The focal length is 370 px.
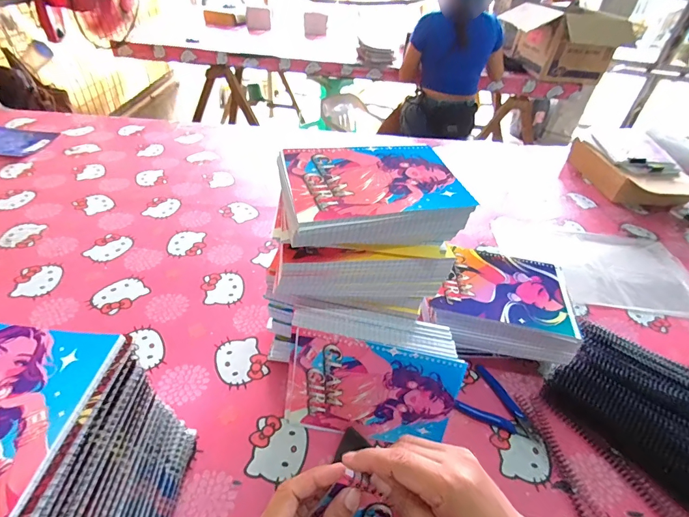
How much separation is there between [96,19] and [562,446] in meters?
1.997

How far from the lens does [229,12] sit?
236.2 centimetres

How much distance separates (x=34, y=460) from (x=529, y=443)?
1.741 feet

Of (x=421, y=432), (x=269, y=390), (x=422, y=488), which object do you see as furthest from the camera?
(x=269, y=390)

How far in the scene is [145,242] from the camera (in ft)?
2.470

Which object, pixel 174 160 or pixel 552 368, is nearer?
pixel 552 368

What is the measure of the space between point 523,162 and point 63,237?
4.567 feet

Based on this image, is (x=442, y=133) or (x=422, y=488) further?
(x=442, y=133)

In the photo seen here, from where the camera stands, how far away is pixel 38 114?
3.802ft

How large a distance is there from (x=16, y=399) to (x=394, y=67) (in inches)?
83.35

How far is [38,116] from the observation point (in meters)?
1.148

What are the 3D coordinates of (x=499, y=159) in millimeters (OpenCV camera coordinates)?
(590, -375, 1426)

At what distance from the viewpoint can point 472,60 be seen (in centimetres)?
167.8

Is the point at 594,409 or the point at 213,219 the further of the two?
the point at 213,219

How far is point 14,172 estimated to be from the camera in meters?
0.915

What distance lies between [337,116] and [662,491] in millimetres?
2366

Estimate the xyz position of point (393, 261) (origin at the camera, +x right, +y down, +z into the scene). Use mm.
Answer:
(56, 3, 429)

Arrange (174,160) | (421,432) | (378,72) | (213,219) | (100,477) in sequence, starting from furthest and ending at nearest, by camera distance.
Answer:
(378,72) → (174,160) → (213,219) → (421,432) → (100,477)

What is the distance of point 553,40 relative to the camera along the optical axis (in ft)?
6.008

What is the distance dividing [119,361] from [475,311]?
0.428m

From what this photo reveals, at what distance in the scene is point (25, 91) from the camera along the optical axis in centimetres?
134.7

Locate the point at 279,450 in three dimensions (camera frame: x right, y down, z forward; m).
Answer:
(-0.082, 0.244, 0.476)

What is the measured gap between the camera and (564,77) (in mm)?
1940
